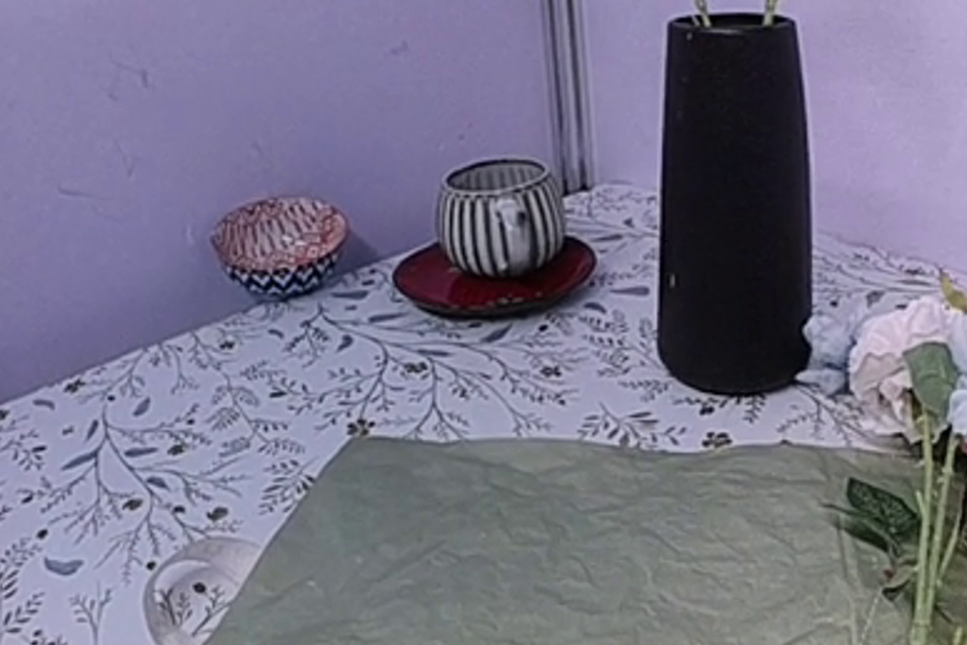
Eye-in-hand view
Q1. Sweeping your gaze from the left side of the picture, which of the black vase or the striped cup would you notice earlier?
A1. the striped cup

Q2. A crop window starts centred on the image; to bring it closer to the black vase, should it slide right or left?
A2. right

